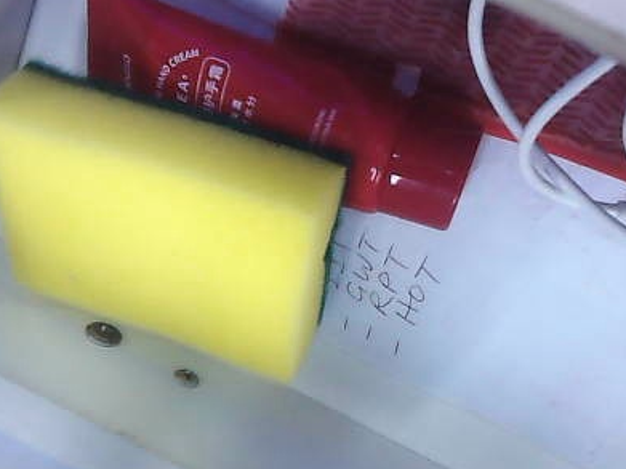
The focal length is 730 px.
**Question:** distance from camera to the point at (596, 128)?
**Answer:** 20.4 cm

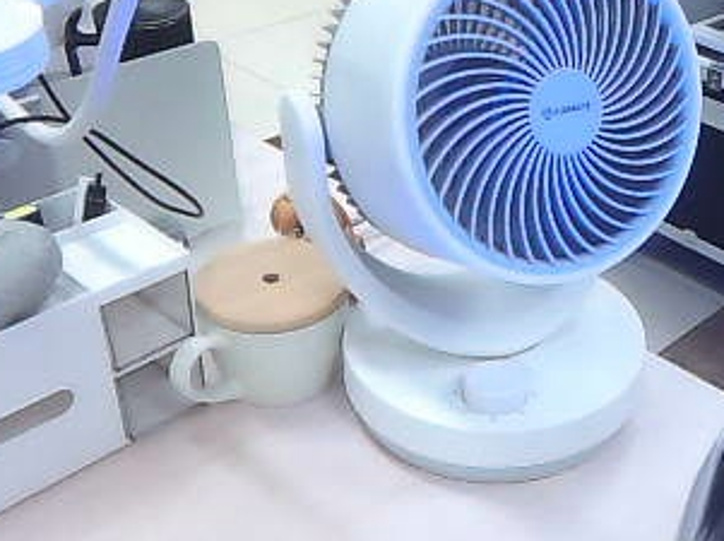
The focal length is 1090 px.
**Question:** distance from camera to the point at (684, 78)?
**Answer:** 60.6 cm

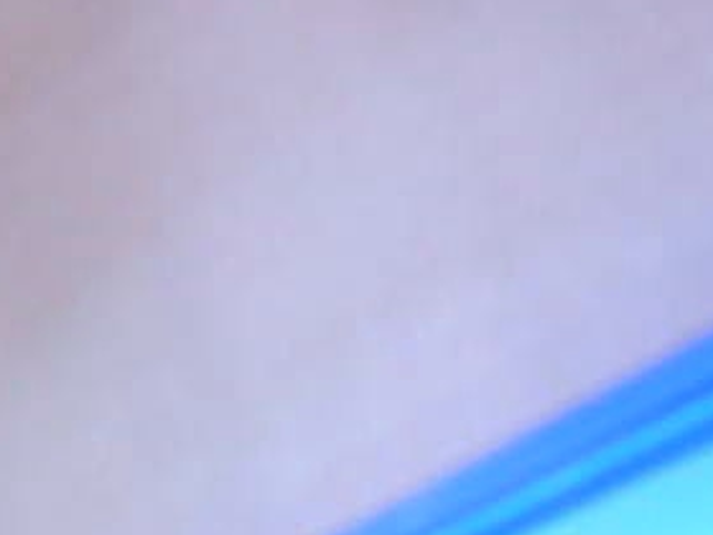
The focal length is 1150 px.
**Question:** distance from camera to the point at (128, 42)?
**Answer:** 33.6 cm

